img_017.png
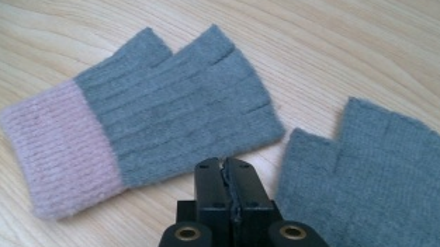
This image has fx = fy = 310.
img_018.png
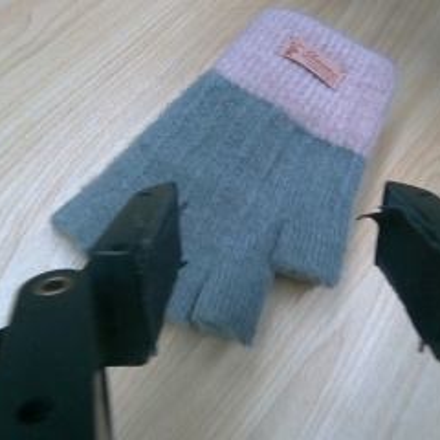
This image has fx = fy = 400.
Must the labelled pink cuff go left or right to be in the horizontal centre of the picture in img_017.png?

right

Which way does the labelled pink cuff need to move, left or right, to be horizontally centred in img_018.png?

left

